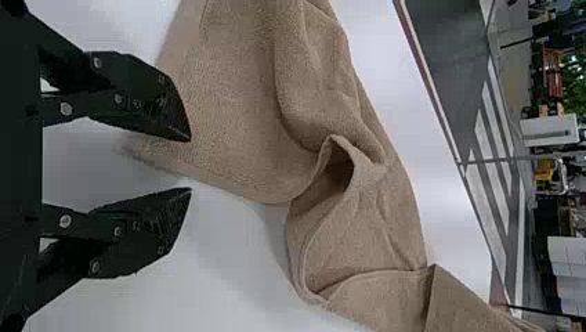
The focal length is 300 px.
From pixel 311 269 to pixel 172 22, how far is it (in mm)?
243

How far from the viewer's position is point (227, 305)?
0.766 feet

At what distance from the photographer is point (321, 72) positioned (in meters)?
0.290

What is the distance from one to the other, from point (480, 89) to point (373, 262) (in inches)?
207.08

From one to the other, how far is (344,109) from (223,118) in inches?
4.23

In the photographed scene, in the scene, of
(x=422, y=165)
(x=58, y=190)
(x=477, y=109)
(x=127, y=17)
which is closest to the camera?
(x=58, y=190)

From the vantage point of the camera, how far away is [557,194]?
709.4 cm

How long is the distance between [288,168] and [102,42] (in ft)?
0.543

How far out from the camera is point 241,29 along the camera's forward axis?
0.256 meters

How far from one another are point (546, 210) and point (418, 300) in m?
9.292

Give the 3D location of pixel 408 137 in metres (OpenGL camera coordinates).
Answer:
(0.192, 0.045, -0.497)

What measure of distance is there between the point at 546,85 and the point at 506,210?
19.179 feet

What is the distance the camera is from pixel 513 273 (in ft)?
15.997

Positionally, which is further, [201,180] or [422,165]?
[422,165]

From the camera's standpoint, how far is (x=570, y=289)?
624.1cm

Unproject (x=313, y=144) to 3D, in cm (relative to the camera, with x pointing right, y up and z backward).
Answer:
(1.8, 1.8, -27.4)

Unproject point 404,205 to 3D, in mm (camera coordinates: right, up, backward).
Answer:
(147, -54, -396)

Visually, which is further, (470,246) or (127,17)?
(470,246)

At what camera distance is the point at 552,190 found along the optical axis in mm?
7119

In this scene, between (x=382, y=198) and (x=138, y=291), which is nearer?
(x=138, y=291)

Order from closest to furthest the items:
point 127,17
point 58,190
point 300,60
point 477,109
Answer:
1. point 58,190
2. point 127,17
3. point 300,60
4. point 477,109

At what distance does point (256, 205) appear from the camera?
0.263 meters

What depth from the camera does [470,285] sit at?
2.128ft
